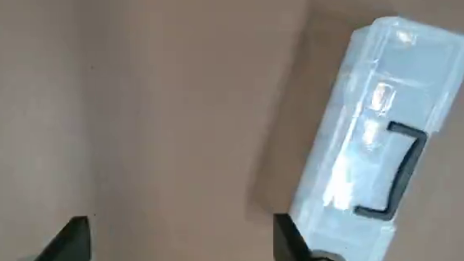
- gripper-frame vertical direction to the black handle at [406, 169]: down
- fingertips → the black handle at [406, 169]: 0.36 meters
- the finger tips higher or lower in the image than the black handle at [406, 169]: lower
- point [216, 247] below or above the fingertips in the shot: below
